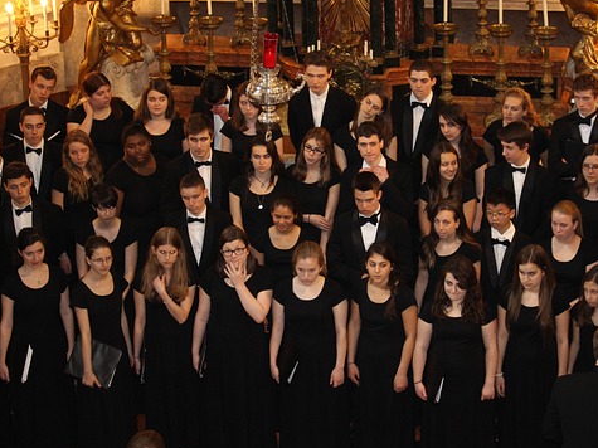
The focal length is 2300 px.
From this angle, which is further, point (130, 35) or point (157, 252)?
point (130, 35)

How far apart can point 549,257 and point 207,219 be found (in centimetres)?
189

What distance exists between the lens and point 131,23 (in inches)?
643

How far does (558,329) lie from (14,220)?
326cm

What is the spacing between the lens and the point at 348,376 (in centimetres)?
1233

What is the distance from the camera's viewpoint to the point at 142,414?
13587 millimetres

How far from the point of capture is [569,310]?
38.7 ft

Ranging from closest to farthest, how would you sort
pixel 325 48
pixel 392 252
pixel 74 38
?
pixel 392 252 → pixel 325 48 → pixel 74 38

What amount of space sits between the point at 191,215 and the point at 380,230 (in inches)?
41.0

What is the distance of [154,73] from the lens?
18165 mm

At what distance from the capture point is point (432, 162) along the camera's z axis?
12.8 m

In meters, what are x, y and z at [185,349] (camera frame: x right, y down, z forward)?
(-0.61, 0.67, 12.38)

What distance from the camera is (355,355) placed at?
12.1 m

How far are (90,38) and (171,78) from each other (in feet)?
3.67

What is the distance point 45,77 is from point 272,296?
2919 mm

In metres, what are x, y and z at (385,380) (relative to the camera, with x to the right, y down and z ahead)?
(0.45, 0.82, 12.06)

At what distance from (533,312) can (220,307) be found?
1671 millimetres

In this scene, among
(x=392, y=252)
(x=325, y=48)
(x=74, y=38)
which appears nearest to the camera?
(x=392, y=252)

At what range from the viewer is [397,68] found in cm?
1617

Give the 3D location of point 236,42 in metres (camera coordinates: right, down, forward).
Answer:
(-0.48, -1.37, 17.43)

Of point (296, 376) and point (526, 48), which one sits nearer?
point (296, 376)

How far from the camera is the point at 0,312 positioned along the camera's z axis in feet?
43.4
